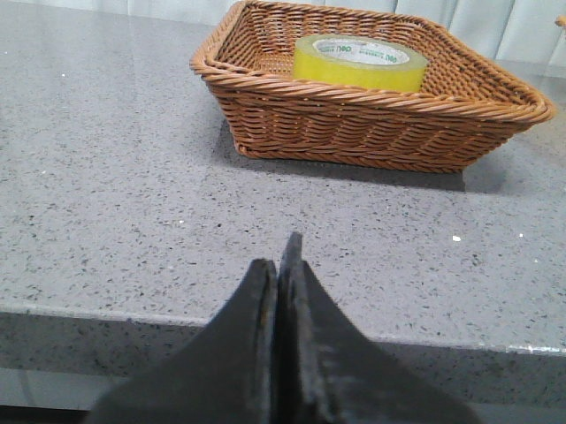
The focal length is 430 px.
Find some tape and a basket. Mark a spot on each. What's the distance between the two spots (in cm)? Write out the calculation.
Tape: pixel (393, 65), depth ≈ 33.6 cm
Basket: pixel (470, 105), depth ≈ 26.4 cm
Offset across the image ≈ 5.3 cm
Depth offset = 33.6 - 26.4 = 7.2 cm
Total distance = sqrt(offset across the image^2 + depth offset^2) = sqrt(5.3^2 + 7.2^2) = 8.9 cm
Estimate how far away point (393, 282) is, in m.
0.217
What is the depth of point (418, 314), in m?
0.201
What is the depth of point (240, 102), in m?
0.273
